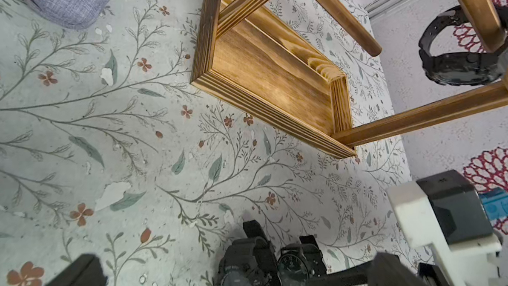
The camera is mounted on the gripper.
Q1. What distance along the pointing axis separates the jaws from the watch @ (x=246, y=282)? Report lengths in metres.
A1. about 0.105 m

